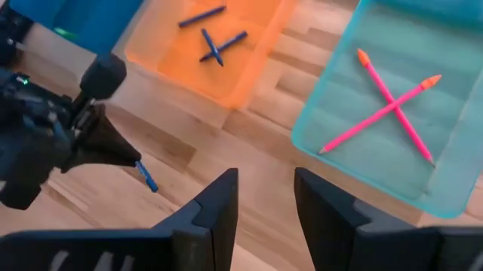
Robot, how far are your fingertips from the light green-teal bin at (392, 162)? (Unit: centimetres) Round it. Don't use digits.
Twenty-eight centimetres.
